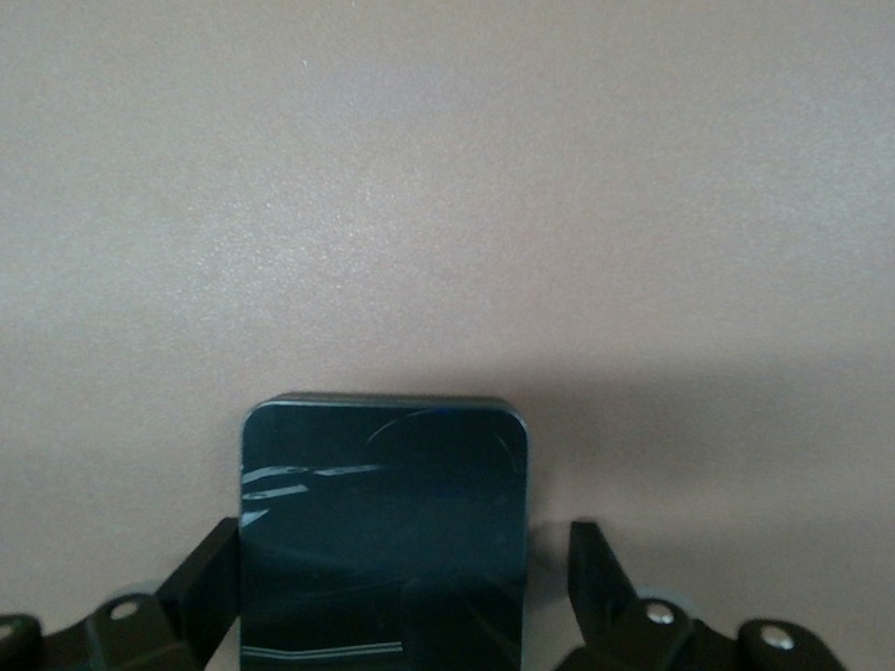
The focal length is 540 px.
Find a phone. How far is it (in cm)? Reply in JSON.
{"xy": [383, 523], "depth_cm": 13.7}
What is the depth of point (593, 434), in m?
0.150
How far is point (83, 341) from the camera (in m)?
0.154
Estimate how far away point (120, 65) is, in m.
0.153
